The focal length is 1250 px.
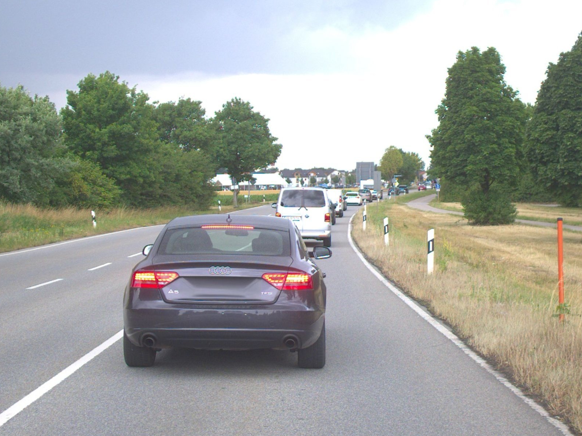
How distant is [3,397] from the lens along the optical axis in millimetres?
9685

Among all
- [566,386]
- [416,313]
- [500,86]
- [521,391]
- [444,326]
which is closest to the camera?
[566,386]

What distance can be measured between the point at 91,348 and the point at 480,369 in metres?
4.11

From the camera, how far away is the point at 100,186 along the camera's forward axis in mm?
76949

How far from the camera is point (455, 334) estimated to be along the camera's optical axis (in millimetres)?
14721

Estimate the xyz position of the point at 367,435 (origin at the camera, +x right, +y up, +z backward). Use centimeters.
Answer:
(51, -144, -833)

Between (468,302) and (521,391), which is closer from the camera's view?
(521,391)

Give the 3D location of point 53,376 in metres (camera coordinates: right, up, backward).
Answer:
(-2.06, -1.37, -10.92)

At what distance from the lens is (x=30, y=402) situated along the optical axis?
9593 mm

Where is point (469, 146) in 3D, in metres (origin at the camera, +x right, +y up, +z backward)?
(10.26, 4.09, -72.14)

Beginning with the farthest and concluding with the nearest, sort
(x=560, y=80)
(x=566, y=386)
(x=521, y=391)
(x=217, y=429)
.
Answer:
(x=560, y=80), (x=521, y=391), (x=566, y=386), (x=217, y=429)

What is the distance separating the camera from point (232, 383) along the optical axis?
1064 cm

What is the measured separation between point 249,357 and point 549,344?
3.22 metres

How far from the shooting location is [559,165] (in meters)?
53.2

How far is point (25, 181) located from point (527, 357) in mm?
49918

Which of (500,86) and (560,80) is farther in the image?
(500,86)

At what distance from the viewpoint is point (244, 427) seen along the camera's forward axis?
861cm

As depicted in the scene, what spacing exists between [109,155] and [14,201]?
22.4 m

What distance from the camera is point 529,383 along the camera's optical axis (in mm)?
10475

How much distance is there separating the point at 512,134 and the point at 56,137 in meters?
26.6

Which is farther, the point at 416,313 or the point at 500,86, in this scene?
the point at 500,86

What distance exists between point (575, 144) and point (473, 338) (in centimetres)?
3989

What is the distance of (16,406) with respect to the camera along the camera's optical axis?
934cm
